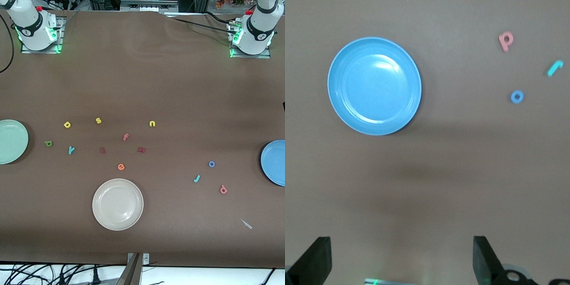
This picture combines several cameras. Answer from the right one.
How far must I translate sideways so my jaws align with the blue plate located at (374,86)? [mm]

Left by 83 millimetres

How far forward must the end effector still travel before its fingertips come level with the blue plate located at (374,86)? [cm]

36.6 centimetres

